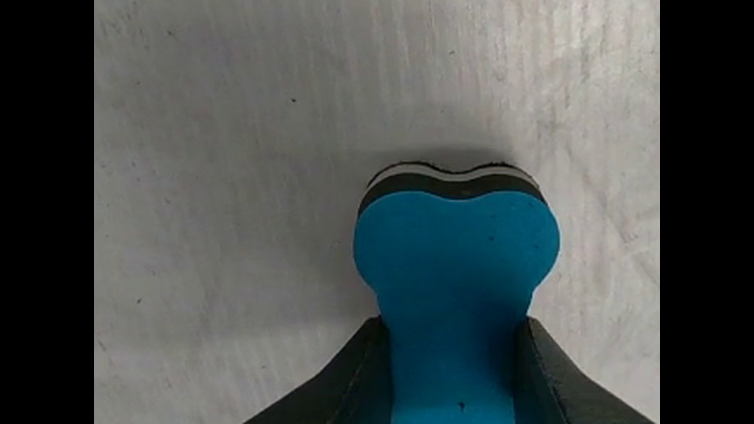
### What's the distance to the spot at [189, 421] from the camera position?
Close to 168 mm.

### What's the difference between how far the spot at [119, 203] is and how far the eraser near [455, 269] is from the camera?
Approximately 25 mm.

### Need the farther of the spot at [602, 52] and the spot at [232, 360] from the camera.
The spot at [232, 360] is further.

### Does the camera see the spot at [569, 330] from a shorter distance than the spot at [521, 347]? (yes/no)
No

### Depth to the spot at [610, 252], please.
Roughly 156 mm.

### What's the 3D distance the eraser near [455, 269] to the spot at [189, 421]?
I'd say 85 mm.

